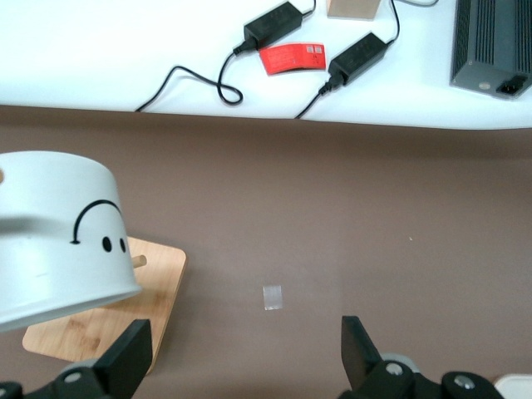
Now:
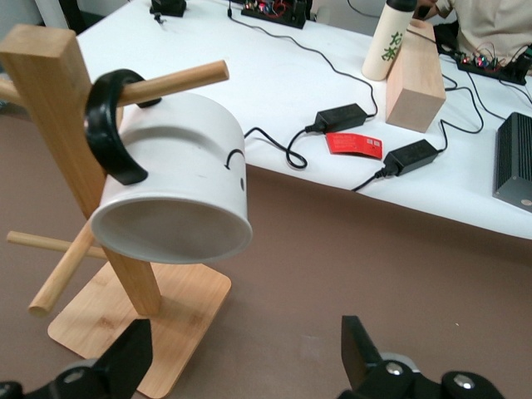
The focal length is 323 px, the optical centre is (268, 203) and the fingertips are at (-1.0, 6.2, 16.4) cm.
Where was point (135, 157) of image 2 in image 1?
out of view
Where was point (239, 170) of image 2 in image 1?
[97, 231]
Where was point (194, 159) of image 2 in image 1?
[25, 256]
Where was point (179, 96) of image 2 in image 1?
out of view
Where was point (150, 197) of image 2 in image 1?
out of view
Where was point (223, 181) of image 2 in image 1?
[72, 264]
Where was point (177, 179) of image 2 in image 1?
[9, 294]
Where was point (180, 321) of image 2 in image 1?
[145, 304]
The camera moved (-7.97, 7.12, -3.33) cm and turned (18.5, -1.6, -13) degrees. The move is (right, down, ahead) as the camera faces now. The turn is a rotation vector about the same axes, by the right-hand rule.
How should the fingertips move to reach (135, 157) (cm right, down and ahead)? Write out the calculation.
Match in image 1: out of view, so can't triangulate
Depth by eye ≈ 17.6 cm
Right of the camera = (x - centre x) * depth / focal length = (135 - 268) * 17.6 / 323 = -7.2 cm
Down from the camera = (y - centre y) * depth / focal length = (157 - 203) * 17.6 / 323 = -2.5 cm
From the fingertips = (right, down, depth) - fingertips = (-7.2, -2.5, 17.6) - (-1.0, 6.2, 16.4) = (-6.2, -8.7, 1.2) cm
Would the fingertips close on that exact spot? no
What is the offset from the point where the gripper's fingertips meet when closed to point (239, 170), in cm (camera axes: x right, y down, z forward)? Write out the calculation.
Match in image 1: (97, 231)
Lens distortion: small
With the camera's turn undone = (97, 231) rotated by (-18.5, 1.6, 13) degrees = (84, 299)
Disparity in x = 84 - 239 = -155 px
Pixels from centre = 84 - 268 = -184 px
Depth = (focal length * move right - pixels from centre * move ahead) / disparity = (323 * (-7.97) - (-184) * (-3.33)) / (-155) = (-2574.31 - 612.72) / (-155) = -3187.03 / (-155) = 20.6 cm
Right of the camera = (x - centre x) * depth / focal length = (239 - 268) * 20.6 / 323 = -1.8 cm
Down from the camera = (y - centre y) * depth / focal length = (170 - 203) * 20.6 / 323 = -2.1 cm
From the fingertips = (right, down, depth) - fingertips = (-1.8, -2.1, 20.6) - (-1.0, 6.2, 16.4) = (-0.8, -8.3, 4.2) cm
Would the fingertips close on that exact spot? no
